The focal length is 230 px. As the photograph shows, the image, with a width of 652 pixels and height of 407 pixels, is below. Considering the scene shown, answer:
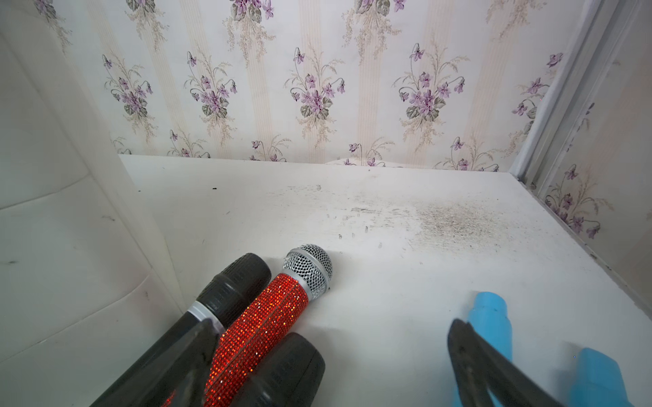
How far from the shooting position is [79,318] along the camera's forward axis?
0.461ft

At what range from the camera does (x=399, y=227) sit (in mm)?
320

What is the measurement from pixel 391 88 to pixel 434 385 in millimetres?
447

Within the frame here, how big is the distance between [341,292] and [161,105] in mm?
609

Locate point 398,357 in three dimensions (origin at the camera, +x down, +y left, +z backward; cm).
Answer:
(12.0, -5.8, -18.9)

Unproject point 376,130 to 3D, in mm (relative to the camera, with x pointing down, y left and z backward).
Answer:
(-147, -107, -499)

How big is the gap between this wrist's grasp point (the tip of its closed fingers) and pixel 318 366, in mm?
88

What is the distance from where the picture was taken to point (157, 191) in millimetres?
430

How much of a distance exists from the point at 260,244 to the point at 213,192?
17.9 centimetres

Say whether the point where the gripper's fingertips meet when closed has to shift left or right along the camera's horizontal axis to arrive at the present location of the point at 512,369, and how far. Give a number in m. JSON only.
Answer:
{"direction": "right", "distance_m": 0.055}

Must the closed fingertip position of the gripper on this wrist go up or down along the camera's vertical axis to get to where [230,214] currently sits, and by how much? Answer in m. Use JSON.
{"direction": "up", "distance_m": 0.032}

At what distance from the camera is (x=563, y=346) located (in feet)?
0.628

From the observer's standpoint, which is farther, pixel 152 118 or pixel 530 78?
pixel 152 118

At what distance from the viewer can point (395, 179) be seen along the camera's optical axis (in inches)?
16.93

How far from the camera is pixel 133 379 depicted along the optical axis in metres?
0.064

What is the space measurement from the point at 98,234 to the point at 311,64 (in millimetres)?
432

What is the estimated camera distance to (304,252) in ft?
0.714

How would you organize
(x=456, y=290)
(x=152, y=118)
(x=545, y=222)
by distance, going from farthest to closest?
1. (x=152, y=118)
2. (x=545, y=222)
3. (x=456, y=290)

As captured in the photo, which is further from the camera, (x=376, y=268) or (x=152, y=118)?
(x=152, y=118)

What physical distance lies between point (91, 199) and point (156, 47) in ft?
1.697

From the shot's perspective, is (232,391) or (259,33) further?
(259,33)

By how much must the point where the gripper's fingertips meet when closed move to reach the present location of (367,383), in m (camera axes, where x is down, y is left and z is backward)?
(0.080, -0.030, -0.081)

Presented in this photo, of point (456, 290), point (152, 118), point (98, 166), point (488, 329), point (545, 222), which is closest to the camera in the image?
point (98, 166)

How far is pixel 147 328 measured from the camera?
0.177 m

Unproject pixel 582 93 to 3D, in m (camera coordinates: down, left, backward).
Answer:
(-0.166, -0.416, -0.373)

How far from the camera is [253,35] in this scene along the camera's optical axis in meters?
0.444

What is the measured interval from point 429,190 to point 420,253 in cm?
15.4
